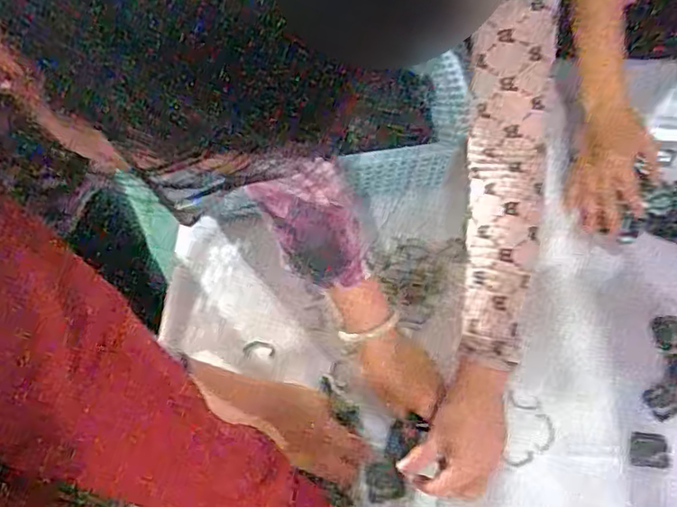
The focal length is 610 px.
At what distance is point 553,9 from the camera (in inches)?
21.38

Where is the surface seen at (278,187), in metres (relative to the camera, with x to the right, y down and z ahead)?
(-0.053, -0.057, 0.531)

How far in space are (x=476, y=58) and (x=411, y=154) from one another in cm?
15.6

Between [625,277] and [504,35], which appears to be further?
[625,277]

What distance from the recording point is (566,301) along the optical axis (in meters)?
0.724

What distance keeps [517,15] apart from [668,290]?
394 mm

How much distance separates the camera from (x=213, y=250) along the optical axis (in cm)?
75.9

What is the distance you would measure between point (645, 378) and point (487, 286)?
25.5cm

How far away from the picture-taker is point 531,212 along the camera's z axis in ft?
1.822

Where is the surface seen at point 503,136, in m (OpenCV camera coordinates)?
(0.151, -0.107, 0.567)

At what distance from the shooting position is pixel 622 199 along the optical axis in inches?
30.41

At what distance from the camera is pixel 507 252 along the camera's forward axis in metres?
0.559

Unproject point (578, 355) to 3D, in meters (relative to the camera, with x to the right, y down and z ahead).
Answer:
(0.269, 0.114, 0.691)

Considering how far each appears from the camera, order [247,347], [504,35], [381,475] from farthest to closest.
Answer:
[247,347]
[381,475]
[504,35]

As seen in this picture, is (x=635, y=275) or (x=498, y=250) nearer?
(x=498, y=250)

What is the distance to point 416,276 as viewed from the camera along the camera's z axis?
74.1cm

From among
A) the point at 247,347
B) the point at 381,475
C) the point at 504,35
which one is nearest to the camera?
the point at 504,35

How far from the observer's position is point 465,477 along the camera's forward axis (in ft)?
1.814

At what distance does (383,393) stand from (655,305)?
35.5 centimetres

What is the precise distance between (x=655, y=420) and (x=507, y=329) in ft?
0.780

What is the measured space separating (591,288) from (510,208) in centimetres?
23.9

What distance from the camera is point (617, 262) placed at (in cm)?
75.0
